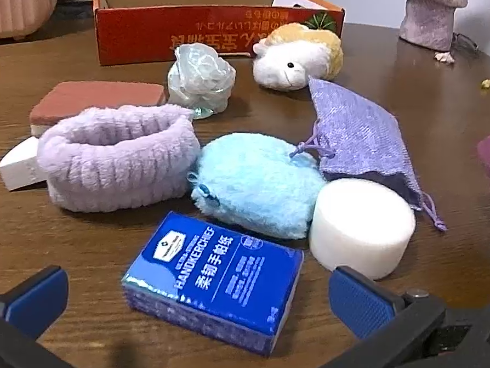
To grasp the blue tissue pack located at (213,283), what opening width is needed? Report lengths in meters.

0.075 metres

Say how far the blue tissue pack located at (213,283) is from the red cardboard box located at (202,22). Report lengths in meters.

0.372 metres

